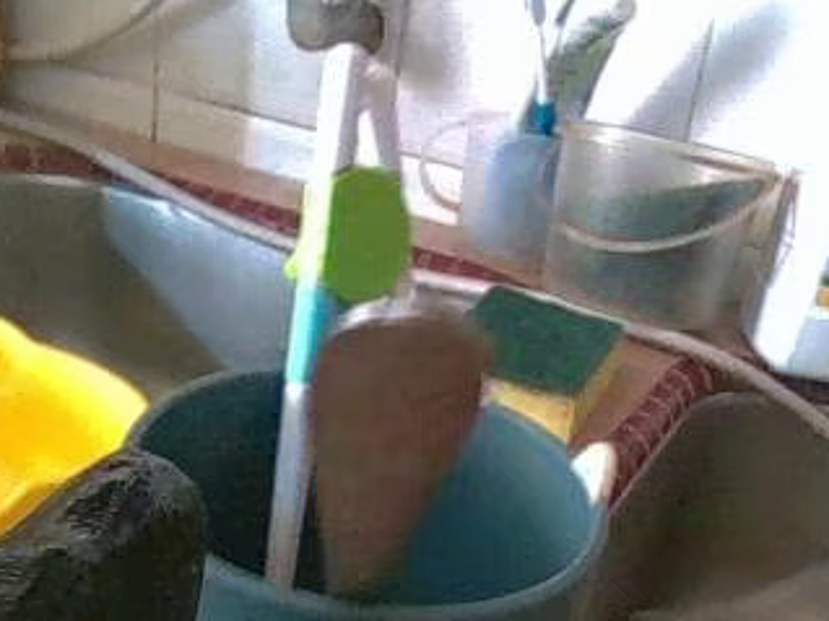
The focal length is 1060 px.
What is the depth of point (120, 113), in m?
0.750
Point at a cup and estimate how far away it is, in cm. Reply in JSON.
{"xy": [502, 206], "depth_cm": 58.8}
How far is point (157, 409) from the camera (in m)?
0.183
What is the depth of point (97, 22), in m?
0.731
